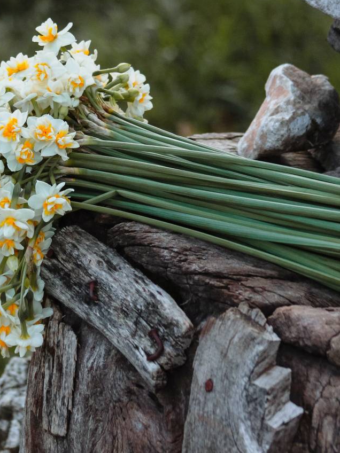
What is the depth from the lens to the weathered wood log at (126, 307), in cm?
143.3
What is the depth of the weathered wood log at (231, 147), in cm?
157.4
